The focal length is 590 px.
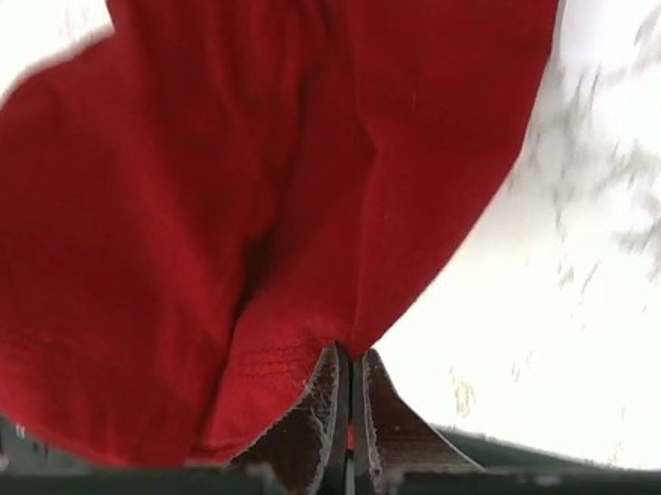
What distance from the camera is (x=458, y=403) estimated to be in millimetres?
293

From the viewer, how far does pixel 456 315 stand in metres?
0.280

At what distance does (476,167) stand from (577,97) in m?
0.047

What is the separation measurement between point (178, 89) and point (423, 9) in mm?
104

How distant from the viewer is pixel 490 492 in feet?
0.105

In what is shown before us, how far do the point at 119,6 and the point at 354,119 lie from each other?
0.355 ft

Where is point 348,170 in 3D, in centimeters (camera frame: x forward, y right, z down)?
(25.6, 0.8, -3.3)

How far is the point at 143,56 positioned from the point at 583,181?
0.616ft

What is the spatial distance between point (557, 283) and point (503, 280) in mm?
24

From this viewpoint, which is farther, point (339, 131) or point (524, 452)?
point (524, 452)

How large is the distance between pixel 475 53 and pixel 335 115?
62 mm

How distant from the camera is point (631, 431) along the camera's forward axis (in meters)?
0.259

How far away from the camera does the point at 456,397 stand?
29.3 cm

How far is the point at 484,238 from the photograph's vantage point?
0.264 m

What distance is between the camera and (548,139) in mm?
240

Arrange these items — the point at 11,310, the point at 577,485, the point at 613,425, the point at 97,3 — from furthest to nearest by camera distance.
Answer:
1. the point at 97,3
2. the point at 613,425
3. the point at 11,310
4. the point at 577,485

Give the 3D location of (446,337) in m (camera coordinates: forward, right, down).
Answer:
(0.286, 0.057, 0.045)

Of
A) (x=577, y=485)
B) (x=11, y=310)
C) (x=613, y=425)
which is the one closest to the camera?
(x=577, y=485)

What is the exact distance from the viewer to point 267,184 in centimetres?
25.9

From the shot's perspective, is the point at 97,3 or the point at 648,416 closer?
the point at 648,416

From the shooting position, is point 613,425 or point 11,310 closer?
point 11,310

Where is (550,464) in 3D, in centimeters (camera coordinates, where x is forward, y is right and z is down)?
(28.1, 10.9, 10.8)

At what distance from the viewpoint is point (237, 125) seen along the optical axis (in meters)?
0.253
